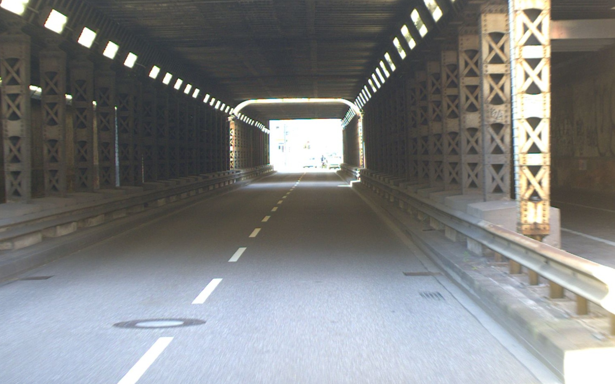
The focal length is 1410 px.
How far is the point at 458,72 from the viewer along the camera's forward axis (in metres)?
27.3

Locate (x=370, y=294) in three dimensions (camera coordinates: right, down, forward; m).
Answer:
(0.73, 1.18, 16.32)

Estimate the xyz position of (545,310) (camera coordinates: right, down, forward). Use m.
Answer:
(2.12, 1.05, 12.56)

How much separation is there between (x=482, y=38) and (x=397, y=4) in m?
6.09

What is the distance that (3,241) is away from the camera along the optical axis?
64.6ft

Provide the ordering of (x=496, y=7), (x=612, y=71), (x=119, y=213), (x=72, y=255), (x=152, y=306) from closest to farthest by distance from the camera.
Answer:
(x=152, y=306) → (x=496, y=7) → (x=72, y=255) → (x=119, y=213) → (x=612, y=71)

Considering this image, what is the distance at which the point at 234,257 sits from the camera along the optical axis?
2212 cm

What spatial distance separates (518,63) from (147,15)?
12609 millimetres

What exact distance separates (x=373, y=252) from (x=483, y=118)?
307 cm

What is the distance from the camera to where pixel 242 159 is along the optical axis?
7935cm

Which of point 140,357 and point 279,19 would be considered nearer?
point 140,357

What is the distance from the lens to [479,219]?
19439mm

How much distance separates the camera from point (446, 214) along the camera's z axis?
83.1 ft

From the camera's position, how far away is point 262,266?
20317mm

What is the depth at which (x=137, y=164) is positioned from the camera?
3805cm

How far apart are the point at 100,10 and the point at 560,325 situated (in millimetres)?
19403

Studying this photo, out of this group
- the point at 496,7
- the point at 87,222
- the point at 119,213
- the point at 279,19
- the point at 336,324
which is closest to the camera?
the point at 336,324

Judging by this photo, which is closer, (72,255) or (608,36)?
(72,255)

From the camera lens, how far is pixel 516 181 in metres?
20.6

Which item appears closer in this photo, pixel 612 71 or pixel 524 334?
pixel 524 334

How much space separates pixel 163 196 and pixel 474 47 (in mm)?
16646

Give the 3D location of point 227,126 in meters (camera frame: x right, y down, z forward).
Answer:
(-3.90, -3.18, 69.05)

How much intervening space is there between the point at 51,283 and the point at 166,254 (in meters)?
4.66
